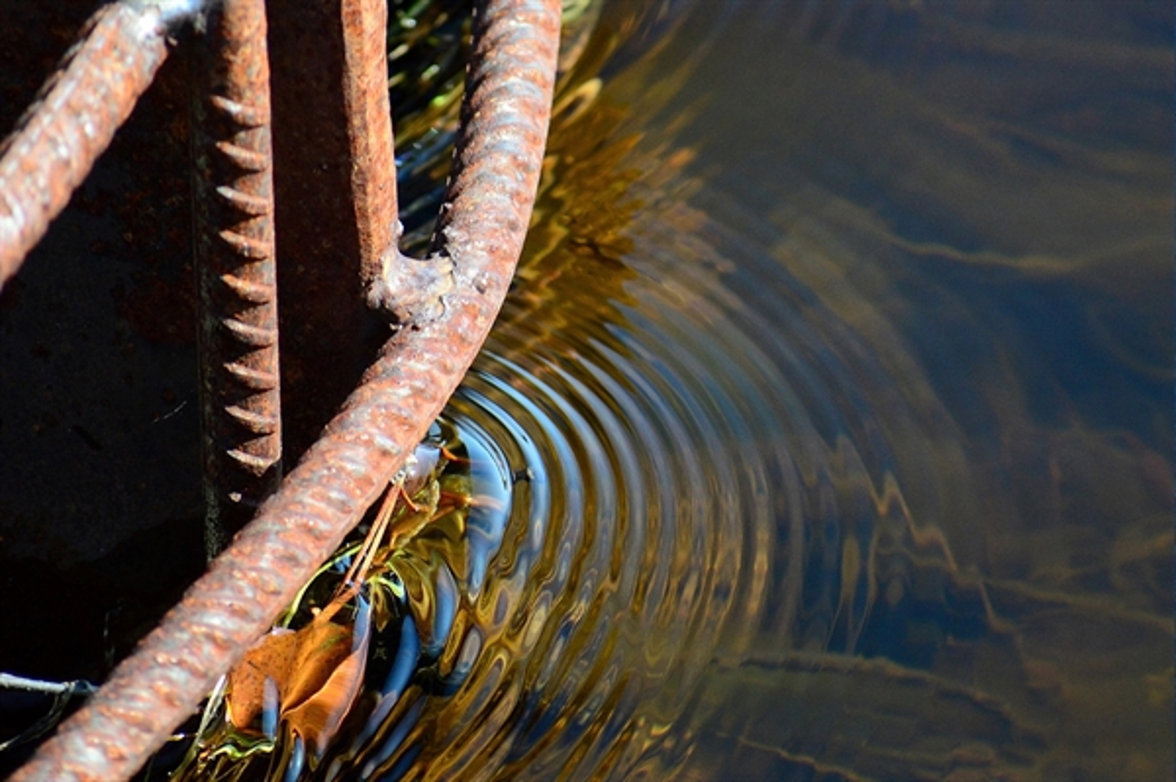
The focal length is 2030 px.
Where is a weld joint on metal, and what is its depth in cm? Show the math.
Location: (410, 285)
Opposite edges: (367, 300), (453, 271)
Apparent span = sqrt((453 - 367)^2 + (300 - 271)^2) = 91 px
True span: about 1.9 cm
Distance from the camera = focal length * true span / apparent span = 2030 * 1.9 / 91 = 42.4 cm
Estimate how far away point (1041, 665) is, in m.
0.465
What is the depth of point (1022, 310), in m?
0.545
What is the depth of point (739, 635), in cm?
47.6
